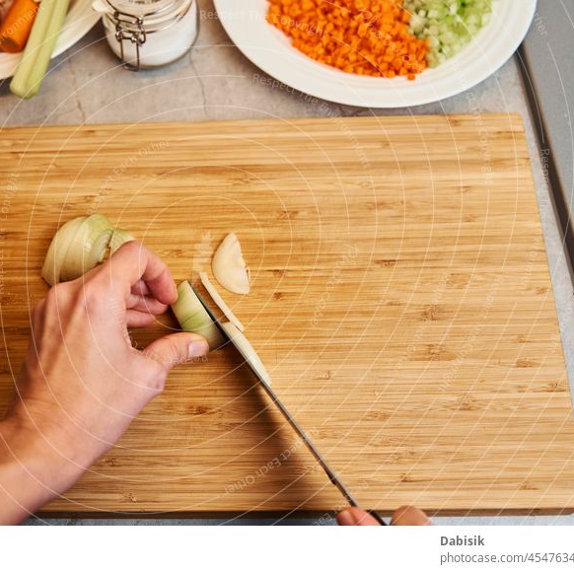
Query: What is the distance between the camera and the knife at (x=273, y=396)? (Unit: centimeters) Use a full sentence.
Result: The knife at (x=273, y=396) has a depth from the camera of 67.3cm.
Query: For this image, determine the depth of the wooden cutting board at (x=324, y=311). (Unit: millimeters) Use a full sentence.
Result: The range from the camera to the wooden cutting board at (x=324, y=311) is 723mm.
